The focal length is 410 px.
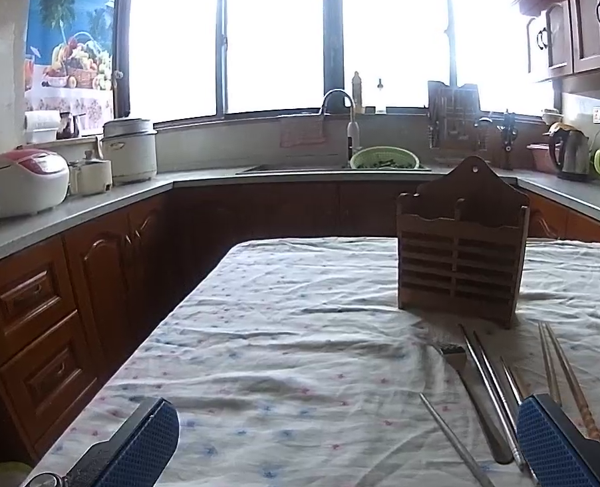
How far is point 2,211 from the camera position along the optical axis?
1.08 m

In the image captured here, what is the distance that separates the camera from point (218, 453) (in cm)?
26.1

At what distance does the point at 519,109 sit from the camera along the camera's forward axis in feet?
6.60

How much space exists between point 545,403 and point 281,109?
232.7 centimetres

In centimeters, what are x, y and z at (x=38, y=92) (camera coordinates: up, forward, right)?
(75.4, 160.2, -128.2)

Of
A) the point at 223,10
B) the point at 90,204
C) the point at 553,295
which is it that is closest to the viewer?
the point at 553,295

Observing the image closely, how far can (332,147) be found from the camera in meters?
2.07

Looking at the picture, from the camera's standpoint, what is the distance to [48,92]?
66.33 inches

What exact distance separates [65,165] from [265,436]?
1300mm

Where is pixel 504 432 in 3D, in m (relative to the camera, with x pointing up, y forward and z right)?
(-0.139, 0.254, 0.150)

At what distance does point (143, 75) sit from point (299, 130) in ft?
3.77

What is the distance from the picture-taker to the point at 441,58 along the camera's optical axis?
2.05m

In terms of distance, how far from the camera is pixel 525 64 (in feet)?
5.92

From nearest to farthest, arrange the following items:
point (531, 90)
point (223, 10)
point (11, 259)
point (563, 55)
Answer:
point (11, 259)
point (563, 55)
point (531, 90)
point (223, 10)

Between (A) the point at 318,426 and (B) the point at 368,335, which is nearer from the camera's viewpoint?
(A) the point at 318,426

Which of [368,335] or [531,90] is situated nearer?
[368,335]

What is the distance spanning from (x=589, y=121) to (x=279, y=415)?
2131 millimetres

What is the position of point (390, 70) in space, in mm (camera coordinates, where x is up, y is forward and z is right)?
(980, 2118, 479)

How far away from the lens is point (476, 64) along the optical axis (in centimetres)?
202.5

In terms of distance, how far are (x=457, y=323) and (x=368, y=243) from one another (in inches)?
13.17

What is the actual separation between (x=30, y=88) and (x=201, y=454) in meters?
1.98

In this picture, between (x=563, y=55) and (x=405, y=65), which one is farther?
(x=405, y=65)

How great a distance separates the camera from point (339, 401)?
1.036 feet
